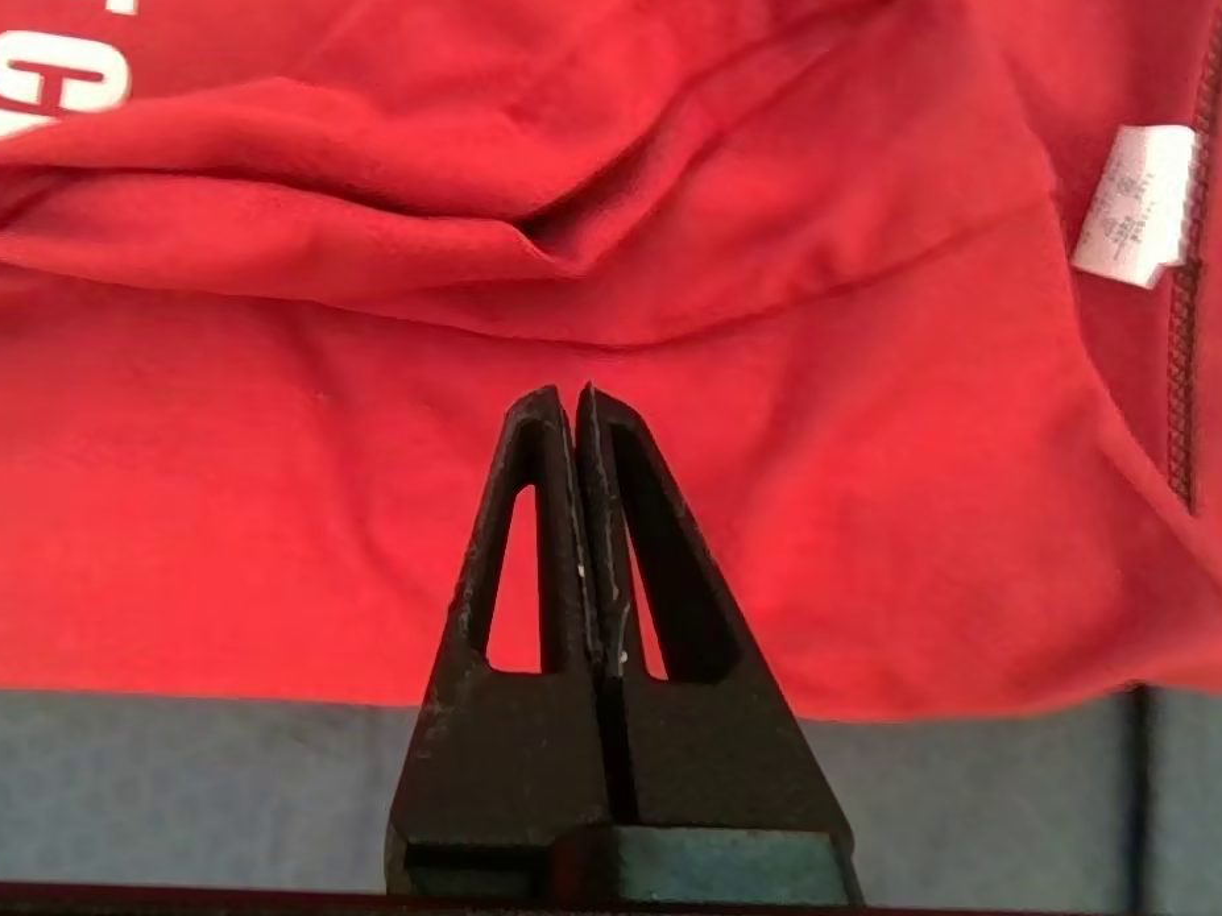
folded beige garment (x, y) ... Not in view
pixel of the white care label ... x=1130, y=206
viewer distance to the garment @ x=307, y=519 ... 153 mm
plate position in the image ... No plate in view
